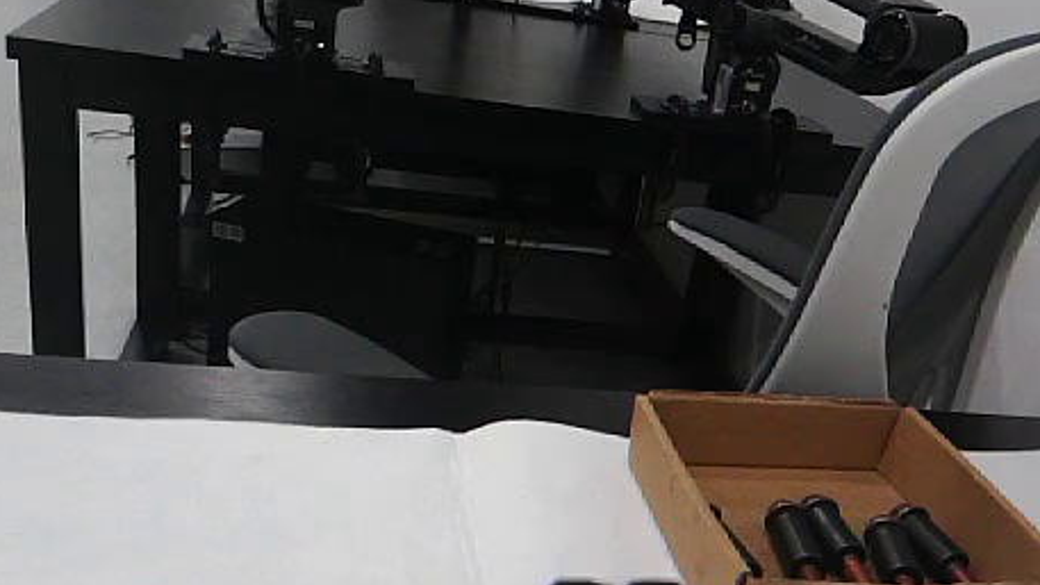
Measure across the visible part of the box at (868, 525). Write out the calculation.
Real span ~ 16.6 cm
Opposite edges: (661, 525), (1034, 525)
Span in the image = 1034 - 661 = 373 px
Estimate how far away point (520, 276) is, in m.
2.510
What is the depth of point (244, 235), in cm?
186.3
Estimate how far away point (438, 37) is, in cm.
153.8
